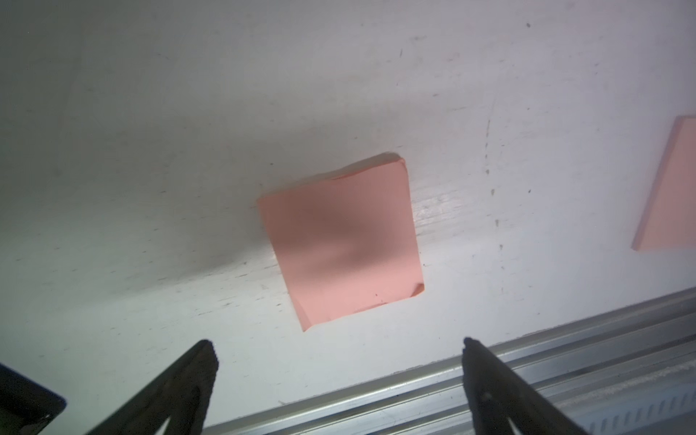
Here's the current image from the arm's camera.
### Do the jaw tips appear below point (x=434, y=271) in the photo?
yes

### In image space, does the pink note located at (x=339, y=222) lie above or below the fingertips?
above

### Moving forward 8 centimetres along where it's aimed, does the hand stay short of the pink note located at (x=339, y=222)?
no

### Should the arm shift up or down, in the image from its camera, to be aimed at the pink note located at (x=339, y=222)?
up

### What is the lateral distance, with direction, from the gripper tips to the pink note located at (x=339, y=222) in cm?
left by 0.3

